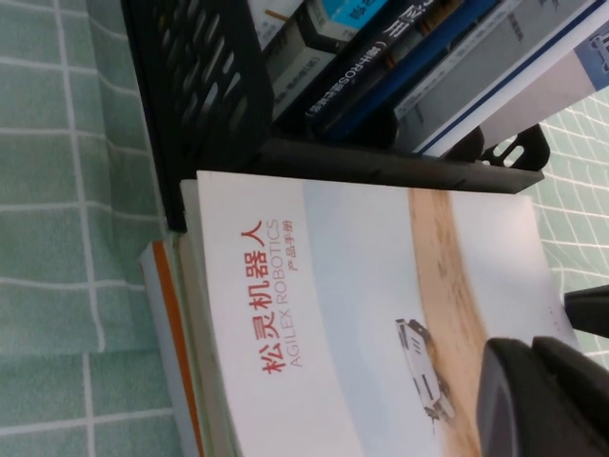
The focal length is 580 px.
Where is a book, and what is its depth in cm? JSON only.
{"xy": [542, 30], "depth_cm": 25.4}
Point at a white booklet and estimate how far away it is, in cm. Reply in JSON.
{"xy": [356, 299], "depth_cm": 28.0}
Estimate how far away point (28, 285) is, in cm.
24.7
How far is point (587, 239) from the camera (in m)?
0.608
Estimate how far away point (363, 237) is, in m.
0.299
